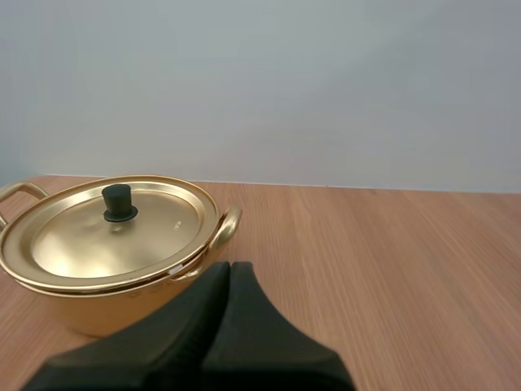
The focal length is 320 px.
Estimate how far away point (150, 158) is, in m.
0.480
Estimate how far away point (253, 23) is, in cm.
39.2
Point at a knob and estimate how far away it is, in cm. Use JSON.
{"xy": [118, 203], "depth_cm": 25.9}
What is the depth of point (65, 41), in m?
0.396
